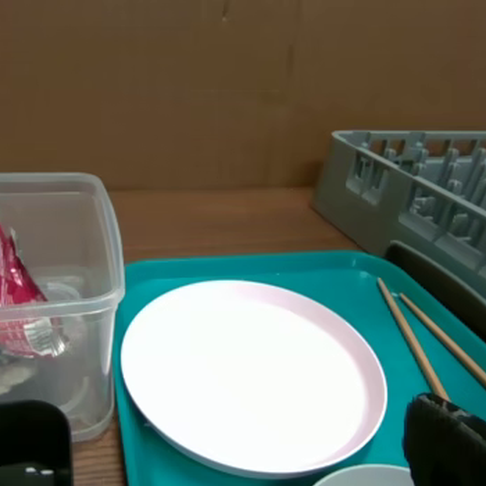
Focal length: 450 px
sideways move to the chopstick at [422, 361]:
7 inches to the right
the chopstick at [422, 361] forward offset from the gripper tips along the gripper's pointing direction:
8 inches
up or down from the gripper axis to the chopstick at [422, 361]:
down
